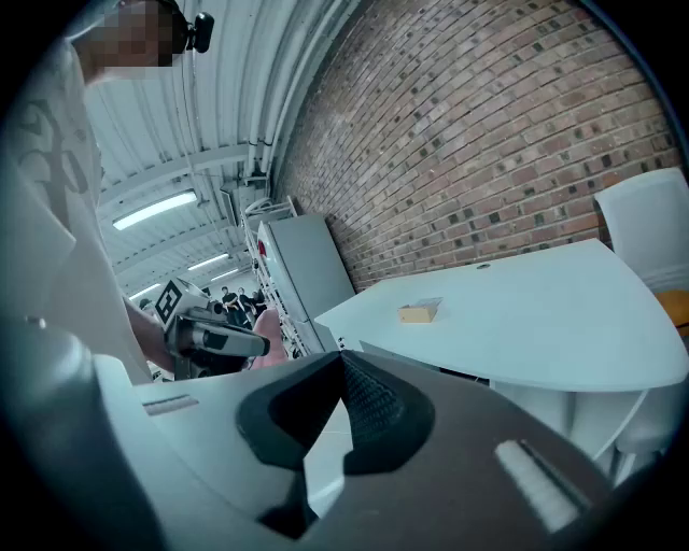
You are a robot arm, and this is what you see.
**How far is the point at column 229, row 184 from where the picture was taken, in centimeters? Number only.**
200.8

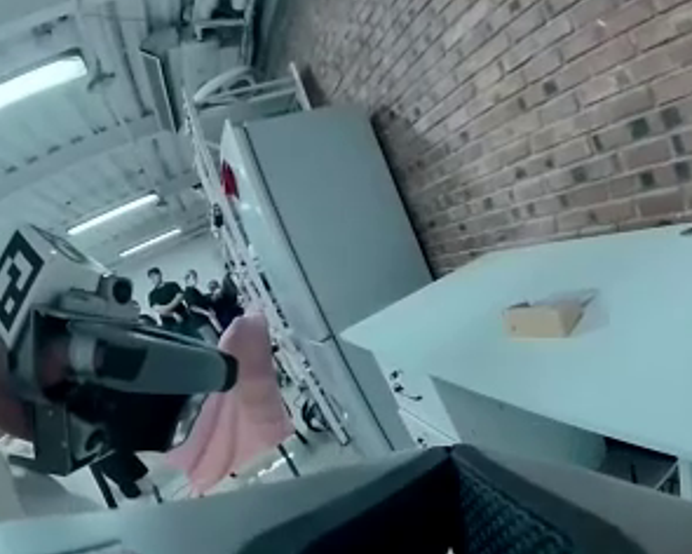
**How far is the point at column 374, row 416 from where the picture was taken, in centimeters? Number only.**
133.0

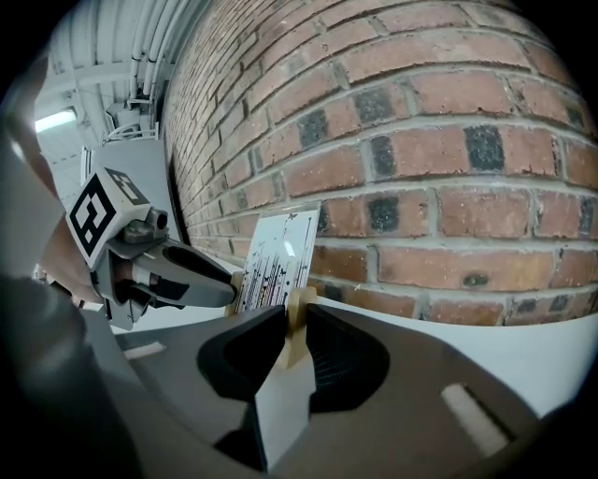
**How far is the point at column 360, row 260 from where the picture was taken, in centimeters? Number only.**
16.6

